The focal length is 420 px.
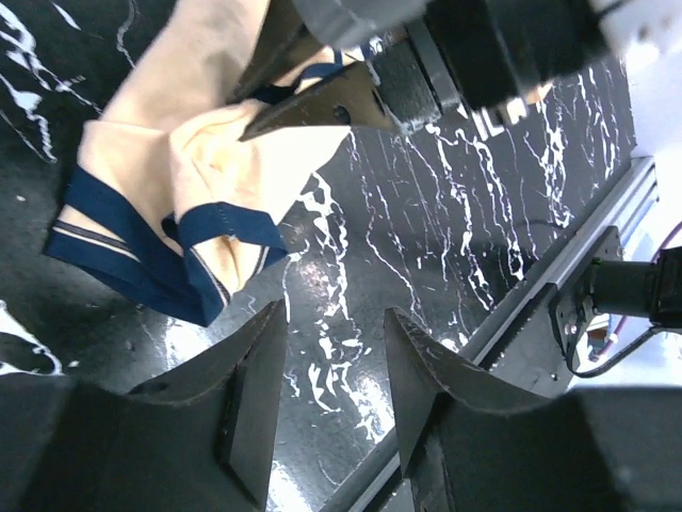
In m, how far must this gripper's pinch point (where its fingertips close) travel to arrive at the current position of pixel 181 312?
0.081

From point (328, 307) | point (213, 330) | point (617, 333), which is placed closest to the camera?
point (213, 330)

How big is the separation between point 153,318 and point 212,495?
0.475 feet

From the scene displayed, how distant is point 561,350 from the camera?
1.495 ft

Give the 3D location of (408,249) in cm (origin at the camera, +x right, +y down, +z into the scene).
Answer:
(4.8, -0.8, 30.4)

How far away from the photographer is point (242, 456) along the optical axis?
7.7cm

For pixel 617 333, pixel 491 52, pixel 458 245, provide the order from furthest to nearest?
pixel 617 333, pixel 458 245, pixel 491 52

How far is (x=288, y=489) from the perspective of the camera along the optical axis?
0.245 metres

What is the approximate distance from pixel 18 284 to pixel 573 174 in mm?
517

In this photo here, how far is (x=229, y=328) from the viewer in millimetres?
219

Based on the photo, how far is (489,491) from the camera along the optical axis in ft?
0.172

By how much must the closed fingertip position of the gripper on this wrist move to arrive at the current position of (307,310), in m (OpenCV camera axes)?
(-0.019, 0.011, 0.101)

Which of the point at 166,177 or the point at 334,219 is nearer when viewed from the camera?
the point at 166,177

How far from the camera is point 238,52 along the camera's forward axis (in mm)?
192

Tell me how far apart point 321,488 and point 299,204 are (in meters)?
0.177

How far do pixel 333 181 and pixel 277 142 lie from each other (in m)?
0.057

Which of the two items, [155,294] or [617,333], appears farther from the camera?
[617,333]

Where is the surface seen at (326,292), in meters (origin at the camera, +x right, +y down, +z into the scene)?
(-0.010, 0.020, 0.259)

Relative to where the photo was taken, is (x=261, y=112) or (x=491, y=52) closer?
(x=491, y=52)

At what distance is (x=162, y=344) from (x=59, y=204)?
0.076 metres

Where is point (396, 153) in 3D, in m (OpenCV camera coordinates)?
(0.039, -0.076, 0.294)

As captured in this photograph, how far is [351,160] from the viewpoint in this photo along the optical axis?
0.267m

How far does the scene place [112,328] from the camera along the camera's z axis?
184mm

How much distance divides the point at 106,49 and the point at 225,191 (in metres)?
0.082

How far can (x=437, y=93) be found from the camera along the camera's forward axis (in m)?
0.114

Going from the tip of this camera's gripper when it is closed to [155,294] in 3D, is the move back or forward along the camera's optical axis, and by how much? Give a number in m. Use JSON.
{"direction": "forward", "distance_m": 0.035}

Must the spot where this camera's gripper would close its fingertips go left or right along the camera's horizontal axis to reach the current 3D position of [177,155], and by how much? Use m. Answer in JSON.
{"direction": "left", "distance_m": 0.063}
